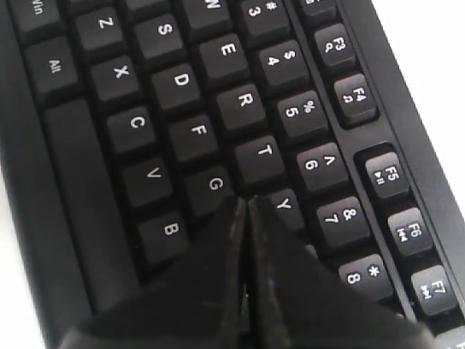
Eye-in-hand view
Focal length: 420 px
(1) Is the gripper's aim off the keyboard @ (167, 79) by no more than 0.03 m? (yes/no)
Solution: no
(2) Along the tool's pointing axis, how far past the tip is the keyboard? (Unit: meters) Leave out the unit.
Solution: 0.043
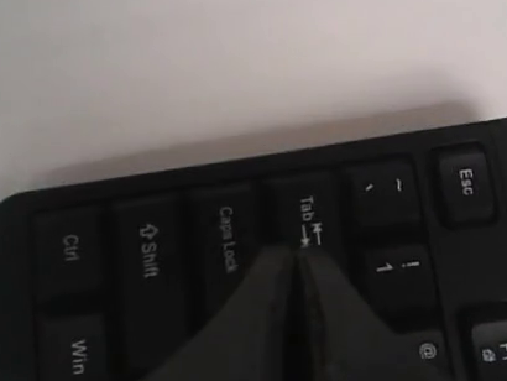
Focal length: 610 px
(3) Is the gripper's aim off the keyboard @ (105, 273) by no more than 0.02 m? (yes/no)
Solution: no
(4) Along the tool's pointing axis, how far past the tip is the keyboard? (Unit: meters) Leave out the unit.
Solution: 0.025
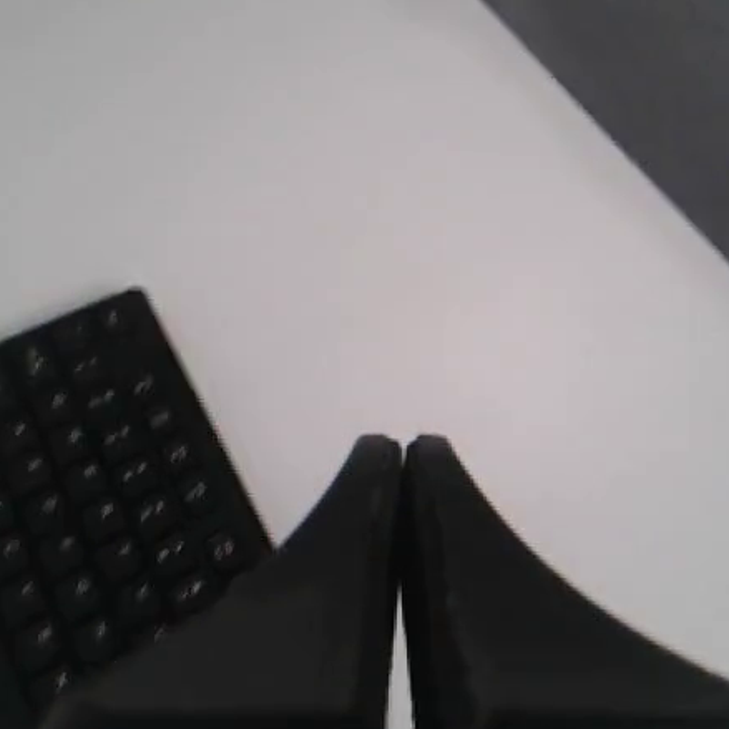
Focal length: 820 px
(5) Along the tool's pointing axis, how far past the tip is the keyboard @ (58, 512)? (Unit: meters) Leave out the unit.
Solution: 0.203
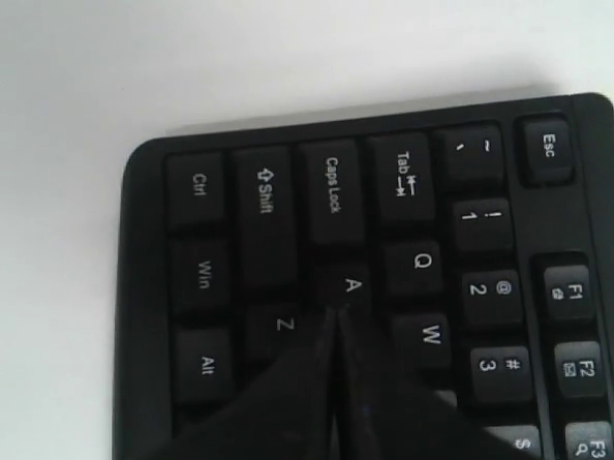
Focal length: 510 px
(6) Along the tool's pointing axis, how far past the tip is the keyboard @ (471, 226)? (Unit: meters) Leave out the unit.
Solution: 0.025
